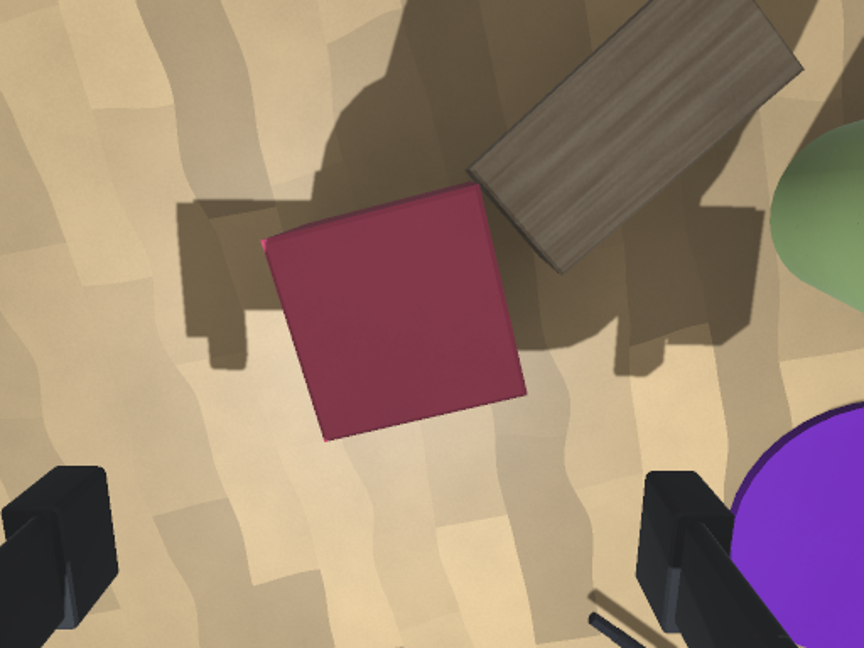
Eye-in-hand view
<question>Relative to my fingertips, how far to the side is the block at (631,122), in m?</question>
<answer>0.055 to the right</answer>
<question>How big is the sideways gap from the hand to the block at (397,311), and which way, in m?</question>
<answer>0.003 to the right</answer>
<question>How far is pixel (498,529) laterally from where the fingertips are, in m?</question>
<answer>0.032 to the right</answer>
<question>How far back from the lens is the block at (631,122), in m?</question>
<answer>0.138</answer>
